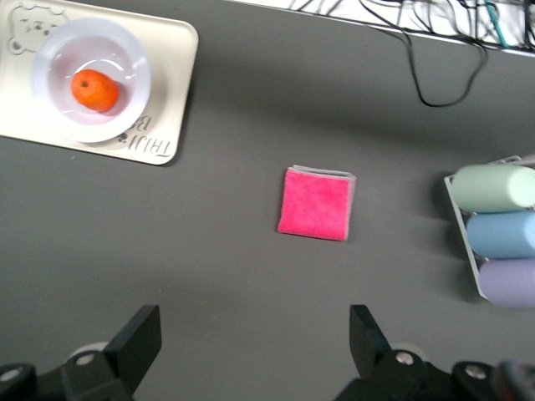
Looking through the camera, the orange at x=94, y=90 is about 54 cm away.
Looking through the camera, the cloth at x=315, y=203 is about 57 cm away.
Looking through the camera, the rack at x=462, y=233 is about 55 cm away.
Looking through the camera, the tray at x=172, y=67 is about 59 cm away.
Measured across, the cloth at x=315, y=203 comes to 12 cm.
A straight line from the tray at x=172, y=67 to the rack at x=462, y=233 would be 59 cm long.
